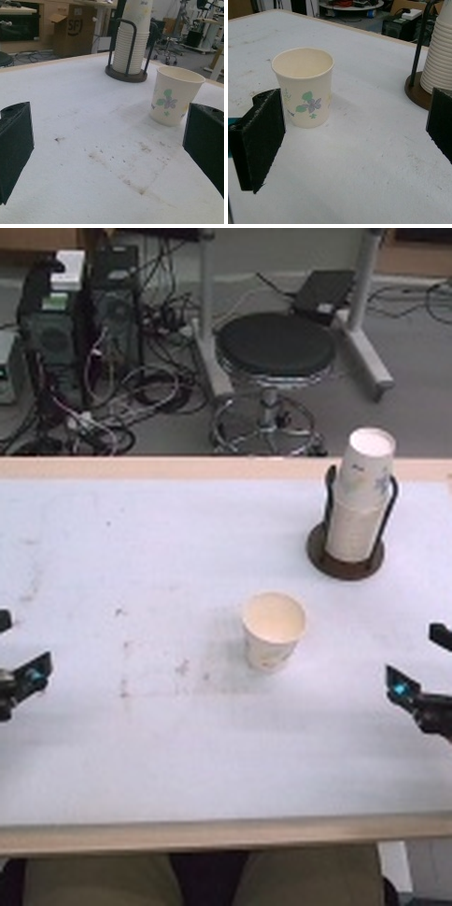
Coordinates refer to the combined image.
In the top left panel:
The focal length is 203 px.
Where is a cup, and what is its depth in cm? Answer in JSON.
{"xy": [175, 94], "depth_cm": 30.0}
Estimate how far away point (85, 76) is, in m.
0.477
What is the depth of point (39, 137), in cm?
26.1
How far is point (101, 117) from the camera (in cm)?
32.6
